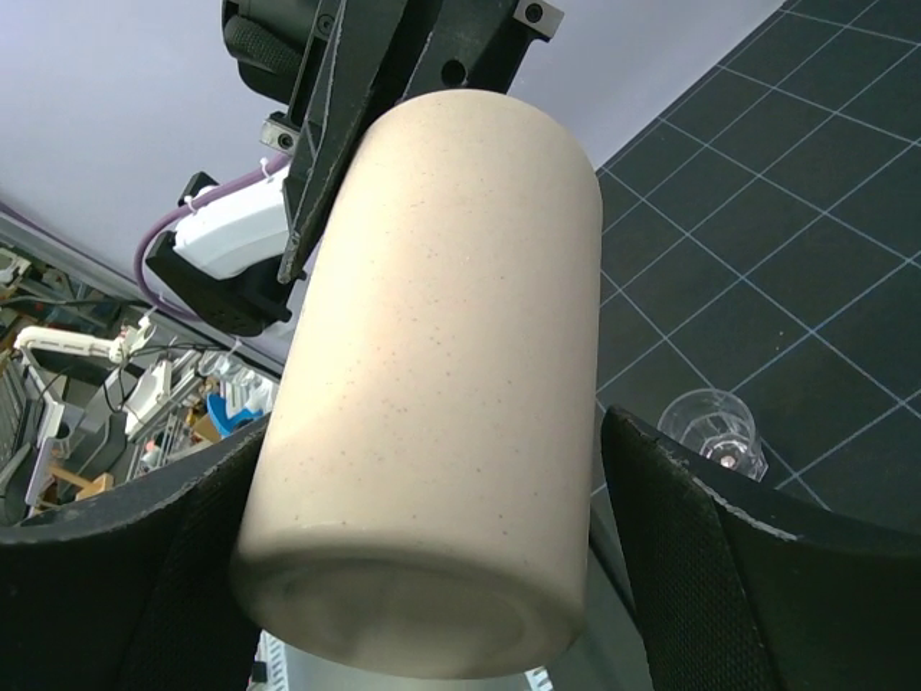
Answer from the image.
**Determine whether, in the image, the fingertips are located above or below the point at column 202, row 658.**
Above.

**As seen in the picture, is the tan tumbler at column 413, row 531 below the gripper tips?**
Yes.

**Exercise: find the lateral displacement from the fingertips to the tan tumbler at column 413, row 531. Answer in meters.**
Left by 0.004 m.

